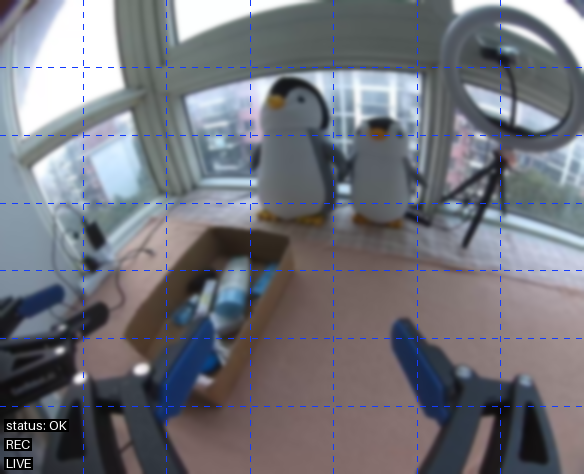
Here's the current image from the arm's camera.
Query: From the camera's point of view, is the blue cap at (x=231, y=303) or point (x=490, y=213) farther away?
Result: Point (x=490, y=213)
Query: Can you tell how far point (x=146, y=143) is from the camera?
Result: 61.5 centimeters
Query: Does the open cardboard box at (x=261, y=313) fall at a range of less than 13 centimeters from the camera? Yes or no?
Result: No
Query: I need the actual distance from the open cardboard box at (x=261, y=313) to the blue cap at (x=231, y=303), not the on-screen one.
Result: 4.1 centimeters
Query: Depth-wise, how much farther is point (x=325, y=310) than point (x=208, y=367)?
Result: 7.6 centimeters
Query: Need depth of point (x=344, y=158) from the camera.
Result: 45.8 centimeters
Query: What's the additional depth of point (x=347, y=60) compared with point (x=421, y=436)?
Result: 20.4 centimeters
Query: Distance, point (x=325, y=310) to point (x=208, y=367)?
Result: 18.4 centimeters
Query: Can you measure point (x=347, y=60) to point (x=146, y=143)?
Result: 60.1 centimeters
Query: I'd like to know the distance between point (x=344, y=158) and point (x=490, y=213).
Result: 38.7 centimeters
